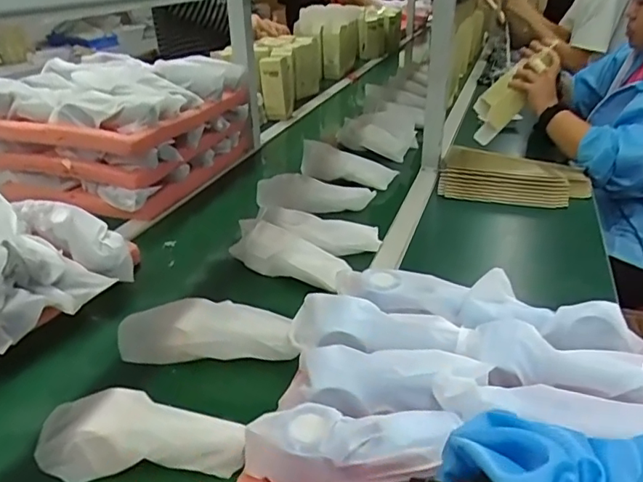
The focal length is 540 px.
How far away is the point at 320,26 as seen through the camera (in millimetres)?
1828

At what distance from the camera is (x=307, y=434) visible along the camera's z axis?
1.430ft

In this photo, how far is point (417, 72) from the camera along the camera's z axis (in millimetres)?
1872

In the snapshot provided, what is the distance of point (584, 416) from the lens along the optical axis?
45.0 centimetres

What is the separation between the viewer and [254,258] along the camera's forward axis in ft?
2.562

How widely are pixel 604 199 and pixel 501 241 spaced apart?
14.52 inches

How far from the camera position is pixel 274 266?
2.527ft

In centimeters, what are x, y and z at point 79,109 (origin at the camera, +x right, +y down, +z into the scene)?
(-40.0, -21.7, 88.9)

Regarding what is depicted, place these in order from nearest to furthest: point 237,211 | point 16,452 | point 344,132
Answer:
point 16,452 < point 237,211 < point 344,132

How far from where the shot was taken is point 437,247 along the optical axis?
1.092 m

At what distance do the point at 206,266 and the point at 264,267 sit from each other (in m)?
0.355

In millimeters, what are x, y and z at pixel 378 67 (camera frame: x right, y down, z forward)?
(240, -724, 2247)

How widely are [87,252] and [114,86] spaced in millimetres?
368

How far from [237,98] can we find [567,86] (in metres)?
1.043

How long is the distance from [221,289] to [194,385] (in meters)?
0.496

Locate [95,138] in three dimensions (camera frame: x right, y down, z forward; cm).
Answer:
(-36.9, -16.8, 88.0)

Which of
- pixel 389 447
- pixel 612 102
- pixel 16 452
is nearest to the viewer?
pixel 389 447

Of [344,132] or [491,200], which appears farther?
[344,132]

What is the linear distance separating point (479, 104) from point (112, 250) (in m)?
0.951

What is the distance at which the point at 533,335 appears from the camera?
1.734ft

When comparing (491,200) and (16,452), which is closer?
(16,452)

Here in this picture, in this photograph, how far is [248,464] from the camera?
43.8cm

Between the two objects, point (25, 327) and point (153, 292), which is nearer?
point (25, 327)
